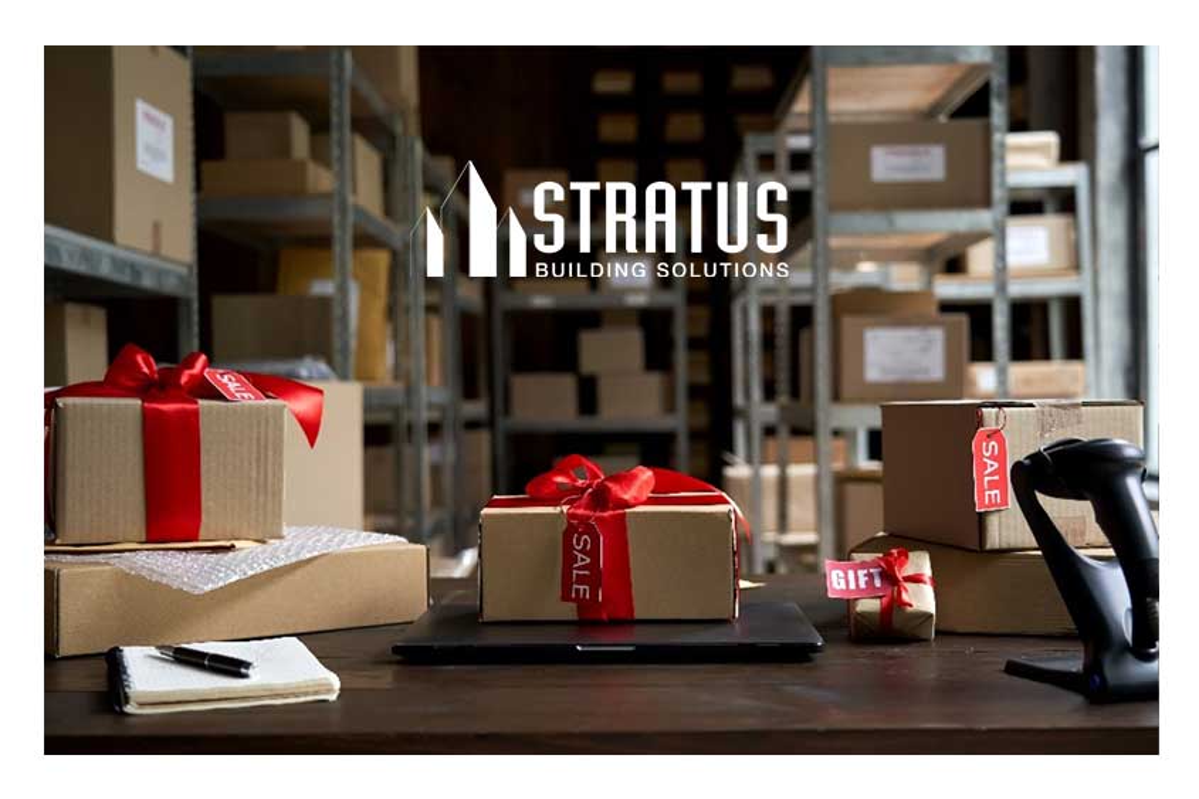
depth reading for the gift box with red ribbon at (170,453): 1.5 metres
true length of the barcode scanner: 0.2 metres
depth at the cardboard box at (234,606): 1.4 metres
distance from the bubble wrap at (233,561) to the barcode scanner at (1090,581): 0.7 metres
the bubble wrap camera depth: 1.5 metres
